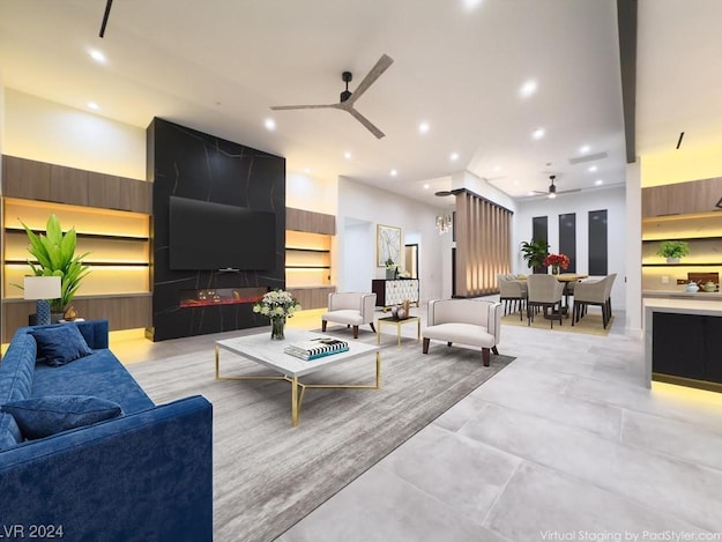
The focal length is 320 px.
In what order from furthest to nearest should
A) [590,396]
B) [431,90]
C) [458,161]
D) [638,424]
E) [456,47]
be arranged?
[458,161] → [431,90] → [456,47] → [590,396] → [638,424]

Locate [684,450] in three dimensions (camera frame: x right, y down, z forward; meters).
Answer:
(2.07, 1.14, 2.03)

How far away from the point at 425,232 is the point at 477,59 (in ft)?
25.2

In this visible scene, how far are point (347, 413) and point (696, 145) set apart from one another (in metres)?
7.22

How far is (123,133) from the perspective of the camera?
5258 mm

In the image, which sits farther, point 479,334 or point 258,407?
point 479,334

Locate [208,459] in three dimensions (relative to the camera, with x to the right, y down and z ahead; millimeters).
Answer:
(-565, 697, 1171)

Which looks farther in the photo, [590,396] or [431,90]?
[431,90]

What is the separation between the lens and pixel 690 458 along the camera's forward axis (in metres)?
1.94

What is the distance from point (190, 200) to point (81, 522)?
17.8 ft

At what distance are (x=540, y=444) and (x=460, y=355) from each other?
2.08 m

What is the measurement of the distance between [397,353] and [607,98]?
4566 millimetres

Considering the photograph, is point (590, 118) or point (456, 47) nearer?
point (456, 47)

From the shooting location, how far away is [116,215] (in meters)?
5.19

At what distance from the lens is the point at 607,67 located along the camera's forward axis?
12.2 feet

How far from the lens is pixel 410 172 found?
789cm

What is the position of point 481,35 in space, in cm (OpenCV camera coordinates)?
(122, -240, 321)

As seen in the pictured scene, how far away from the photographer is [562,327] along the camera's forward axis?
611 centimetres

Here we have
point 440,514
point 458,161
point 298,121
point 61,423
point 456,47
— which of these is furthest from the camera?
point 458,161

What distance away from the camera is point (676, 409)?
259cm

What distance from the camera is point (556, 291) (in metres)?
6.30

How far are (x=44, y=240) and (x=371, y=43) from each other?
453 centimetres

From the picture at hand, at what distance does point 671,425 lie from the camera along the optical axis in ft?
7.65
